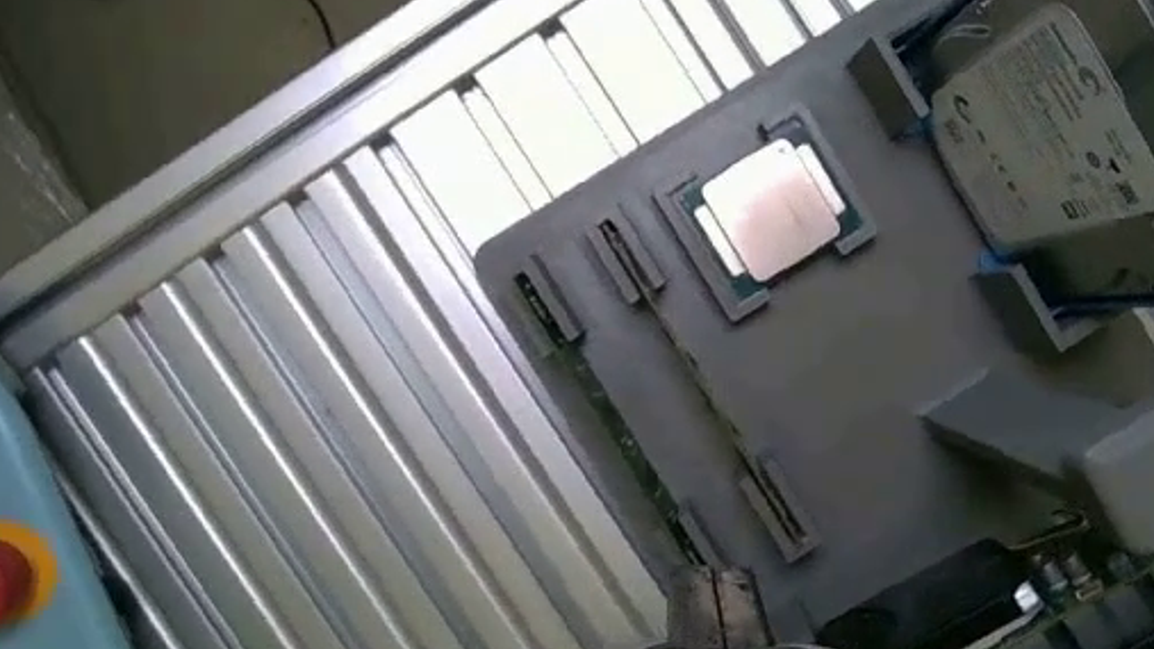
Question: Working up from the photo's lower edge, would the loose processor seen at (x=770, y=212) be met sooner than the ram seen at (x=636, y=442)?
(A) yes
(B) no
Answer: B

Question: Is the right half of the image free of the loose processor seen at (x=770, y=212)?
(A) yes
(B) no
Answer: B

